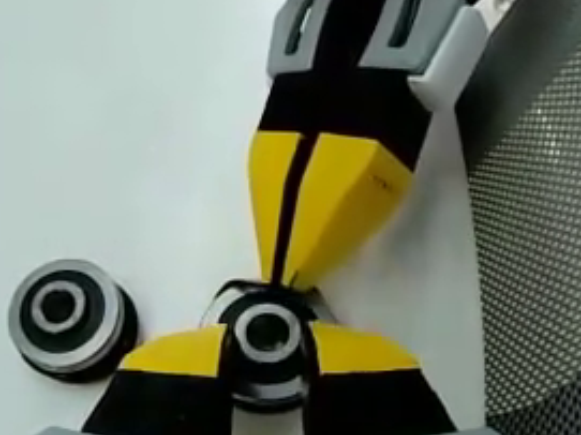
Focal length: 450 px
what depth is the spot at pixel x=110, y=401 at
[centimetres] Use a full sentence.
The depth of the spot at pixel x=110, y=401 is 7.8 centimetres.
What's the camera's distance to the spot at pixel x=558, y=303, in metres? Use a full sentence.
Relative to the camera, the spot at pixel x=558, y=303 sits at a depth of 0.158 metres.
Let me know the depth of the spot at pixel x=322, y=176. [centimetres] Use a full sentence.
The z-distance from the camera to the spot at pixel x=322, y=176 is 12.9 centimetres.
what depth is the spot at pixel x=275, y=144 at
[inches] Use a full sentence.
The range from the camera to the spot at pixel x=275, y=144 is 5.6 inches.
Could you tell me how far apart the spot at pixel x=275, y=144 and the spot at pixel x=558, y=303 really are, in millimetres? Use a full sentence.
The direct distance between the spot at pixel x=275, y=144 and the spot at pixel x=558, y=303 works out to 129 millimetres.
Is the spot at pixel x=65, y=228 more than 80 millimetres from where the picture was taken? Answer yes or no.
Yes
